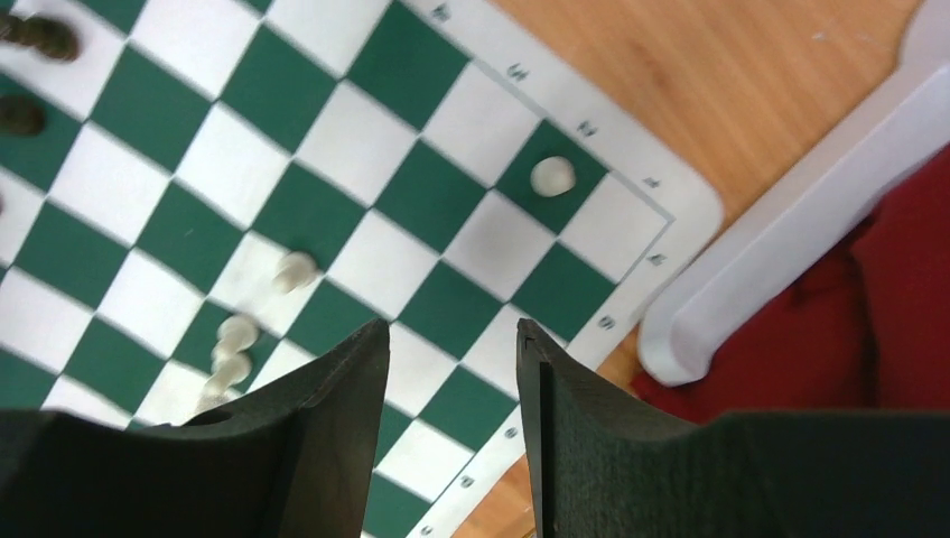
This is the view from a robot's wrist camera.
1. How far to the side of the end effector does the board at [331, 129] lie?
5.1 cm left
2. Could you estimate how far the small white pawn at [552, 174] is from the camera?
20.2 cm
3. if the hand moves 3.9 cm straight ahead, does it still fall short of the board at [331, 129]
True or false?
True
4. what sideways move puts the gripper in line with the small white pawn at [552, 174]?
4.0 cm right
